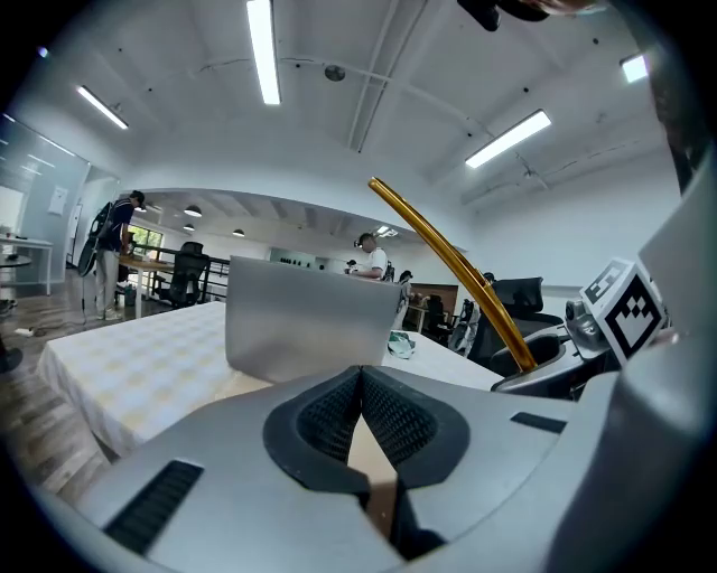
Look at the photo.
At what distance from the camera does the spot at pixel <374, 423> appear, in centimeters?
It's 8.7 centimeters away.
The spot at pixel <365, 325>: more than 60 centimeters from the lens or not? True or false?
false
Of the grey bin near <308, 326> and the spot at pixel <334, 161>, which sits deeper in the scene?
Probably the spot at pixel <334, 161>.
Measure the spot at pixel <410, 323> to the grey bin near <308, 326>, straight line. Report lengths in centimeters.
It comes to 514.3 centimeters.
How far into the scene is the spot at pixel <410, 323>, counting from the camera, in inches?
Estimated at 197.9 inches.
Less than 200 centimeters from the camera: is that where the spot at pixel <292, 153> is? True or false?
false
